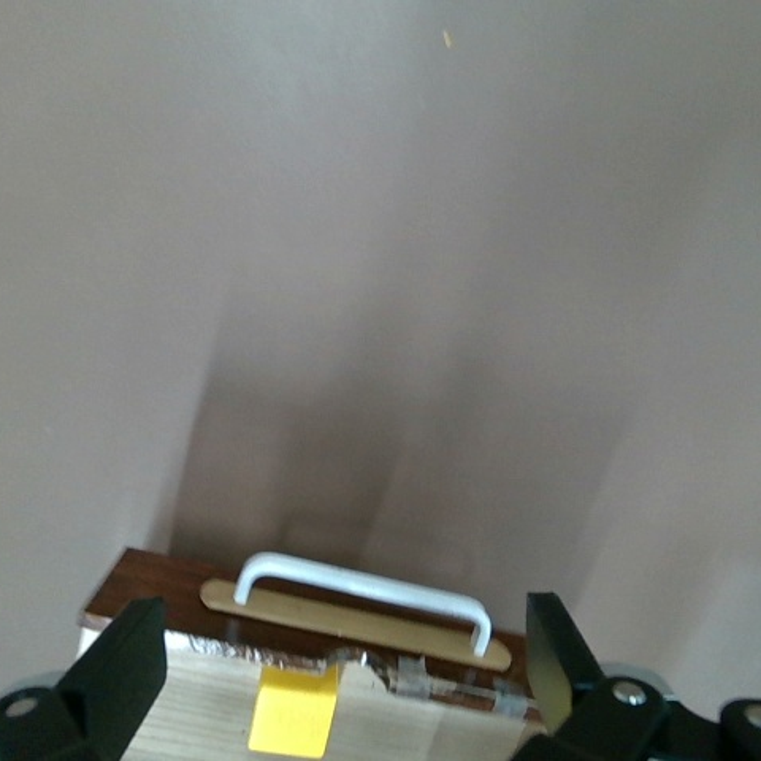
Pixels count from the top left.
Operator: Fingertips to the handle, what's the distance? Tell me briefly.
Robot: Distance from the fingertips to the handle: 9.2 inches.
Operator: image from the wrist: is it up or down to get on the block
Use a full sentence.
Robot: To point right at the block, the image-frame shift for the gripper is down.
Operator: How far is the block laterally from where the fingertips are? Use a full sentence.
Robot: The sideways correction needed to align the end effector with the block is 1.7 inches left.
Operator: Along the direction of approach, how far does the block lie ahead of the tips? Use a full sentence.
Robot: The approach depth from the fingertips to the block is about 7.7 inches.
